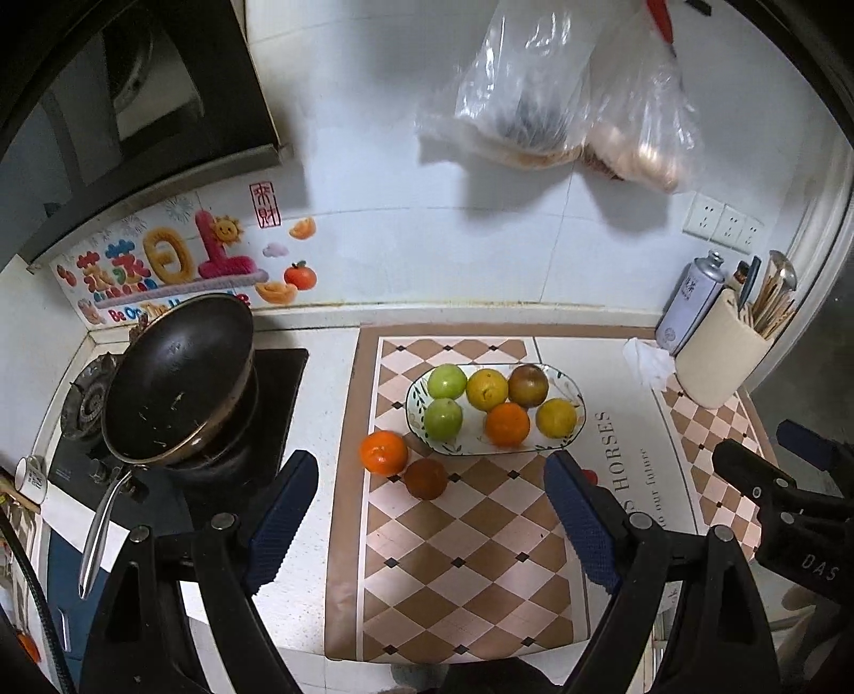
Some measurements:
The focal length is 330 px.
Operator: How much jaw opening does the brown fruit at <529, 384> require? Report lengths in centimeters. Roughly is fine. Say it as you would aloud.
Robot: six centimetres
